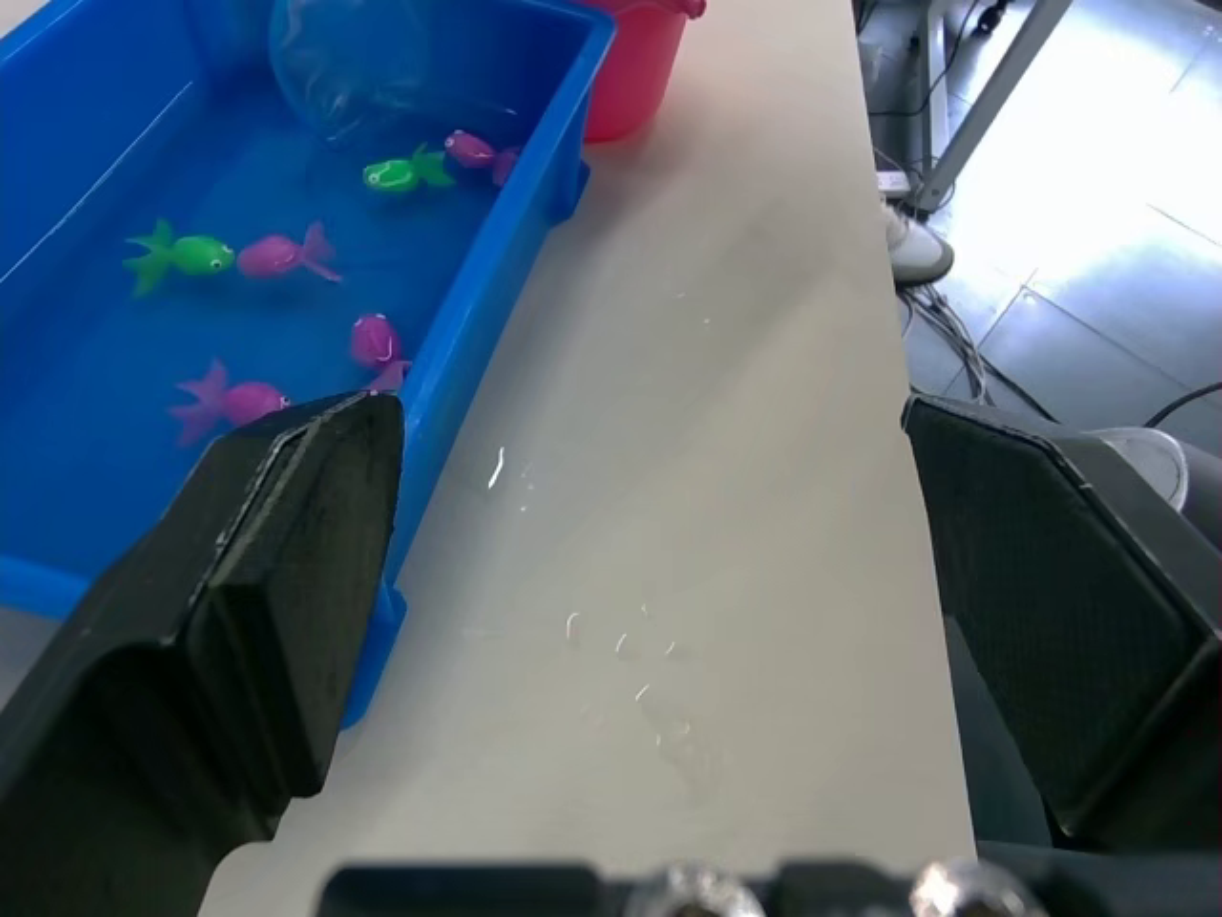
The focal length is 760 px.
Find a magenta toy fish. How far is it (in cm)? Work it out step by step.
Pixel: (273, 256)
Endpoints: (247, 248), (333, 252)
Size in pixels = √((333 − 247)² + (252 − 248)²) = 86 px
Physical size ≈ 3.1 cm
Depth = focal length × physical size / size in pixels = 760 × 3.1 / 86 = 27.4 cm
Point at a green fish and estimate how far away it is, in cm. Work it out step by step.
Pixel: (197, 256)
Endpoints: (125, 265), (213, 239)
Size in pixels = √((213 − 125)² + (265 − 239)²) = 92 px
Physical size ≈ 3.5 cm
Depth = focal length × physical size / size in pixels = 760 × 3.5 / 92 = 28.9 cm
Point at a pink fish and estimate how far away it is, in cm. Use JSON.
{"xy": [375, 342], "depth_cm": 27.7}
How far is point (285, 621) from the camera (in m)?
0.06
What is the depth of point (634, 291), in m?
0.34
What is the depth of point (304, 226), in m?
0.30
